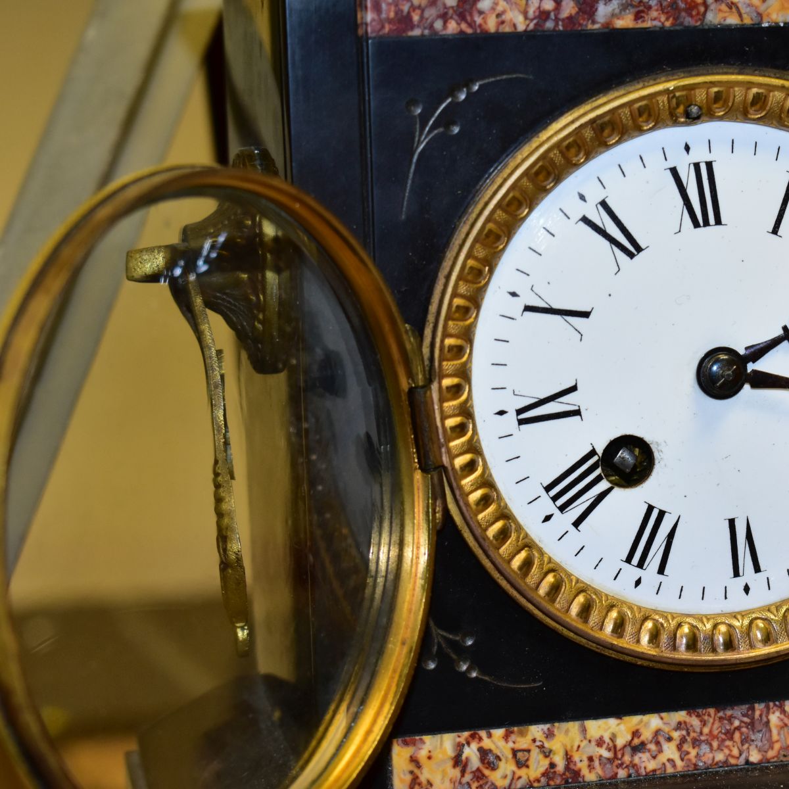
The Euclidean distance from the door hinge at (x=425, y=429) to the brass scroll handle at (x=258, y=322) measures 4 cm.
Relative to the camera, the brass scroll handle at (x=258, y=322) sits at a depth of 39 cm.
The distance between the lens and the door hinge at (x=425, y=429) is 39 cm.
